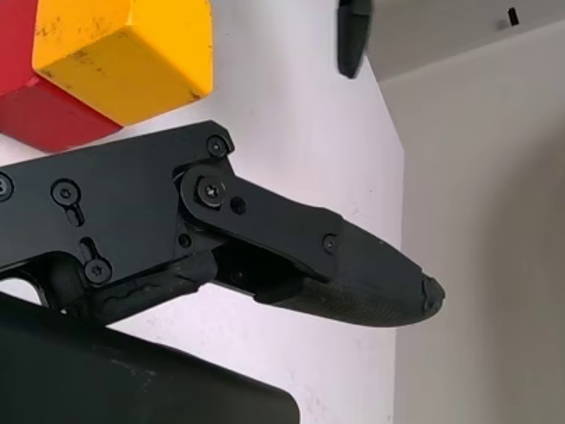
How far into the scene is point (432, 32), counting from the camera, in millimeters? Relative to the camera, point (432, 32) sits at a depth of 1461 mm.
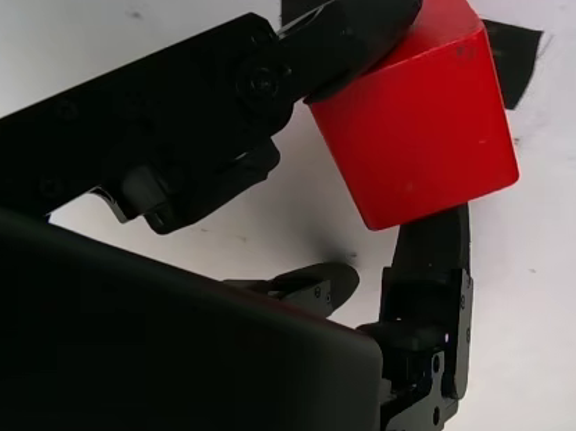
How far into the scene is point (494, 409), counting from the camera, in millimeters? Relative to the camera, point (494, 409) sits at a depth of 314 mm.
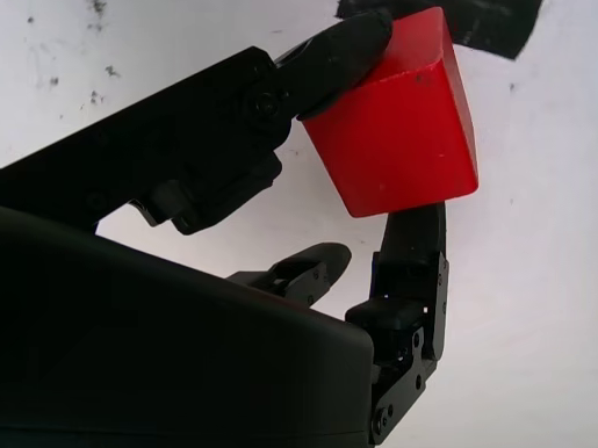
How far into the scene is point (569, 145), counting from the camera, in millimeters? Relative to the camera, point (569, 145) sits at a depth of 232 mm.
